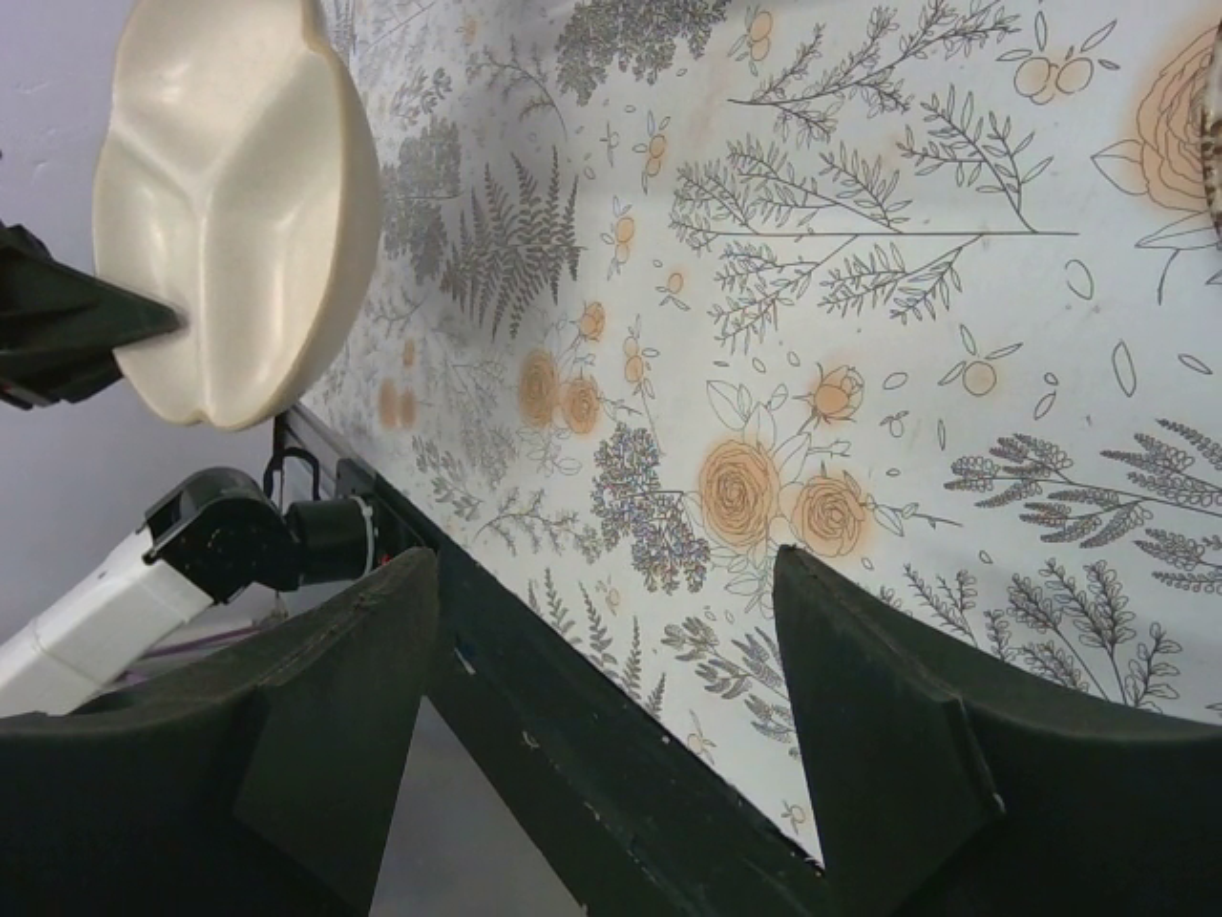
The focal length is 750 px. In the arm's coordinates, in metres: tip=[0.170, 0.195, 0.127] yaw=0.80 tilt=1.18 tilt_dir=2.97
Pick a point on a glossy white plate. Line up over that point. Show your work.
Glossy white plate: at (235, 182)
Where the gripper would land: (927, 531)
Error right in the picture ≈ -0.220 m
Error up in the picture ≈ 0.136 m
Picture right, in the arm's axes = (cos(yaw), sin(yaw)) = (cos(0.80), sin(0.80)) = (0.697, 0.717)
Picture up, in the arm's axes = (-sin(yaw), cos(yaw)) = (-0.717, 0.697)
Move = error right * picture right + error up * picture up = -0.220 * (0.697, 0.717) + 0.136 * (-0.717, 0.697) = (-0.251, -0.063) m
Goal = tip + move = (0.170, 0.195) + (-0.251, -0.063) = (-0.081, 0.132) m
Length of the move = sqrt((-0.251)^2 + (-0.063)^2) = 0.259 m
Lined up before the move (within 0.02 m)? 0.259 >= 0.02, so no
